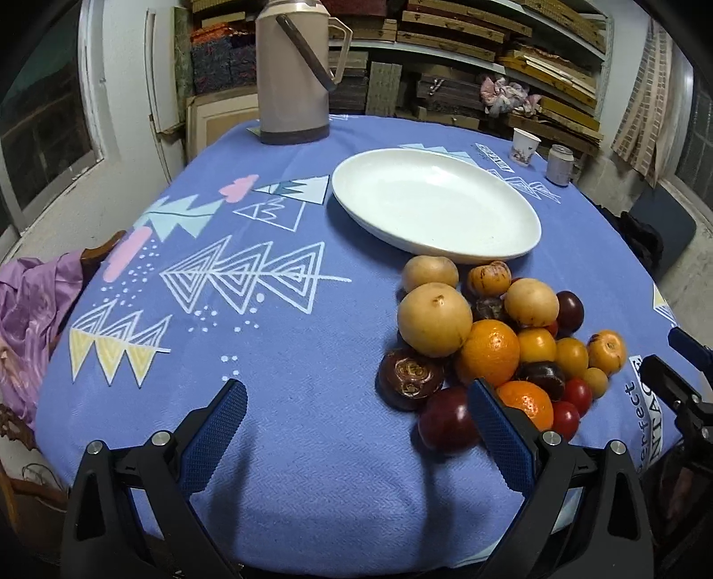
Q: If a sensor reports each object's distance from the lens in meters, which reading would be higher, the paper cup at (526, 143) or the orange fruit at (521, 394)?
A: The paper cup.
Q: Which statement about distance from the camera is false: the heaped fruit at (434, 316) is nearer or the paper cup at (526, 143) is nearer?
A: The paper cup is nearer.
